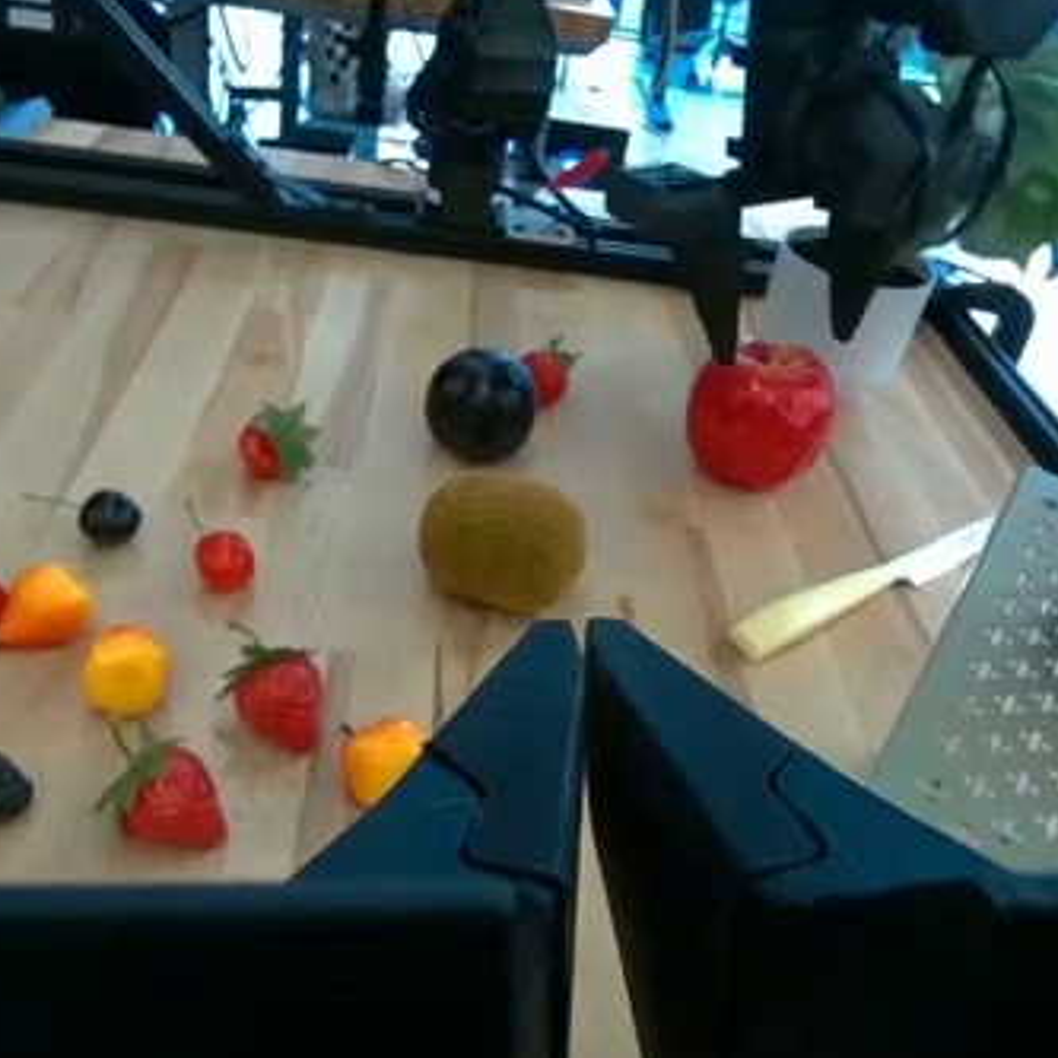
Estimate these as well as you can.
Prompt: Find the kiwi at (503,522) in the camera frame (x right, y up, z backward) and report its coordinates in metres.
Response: 0.001, -0.011, -0.432

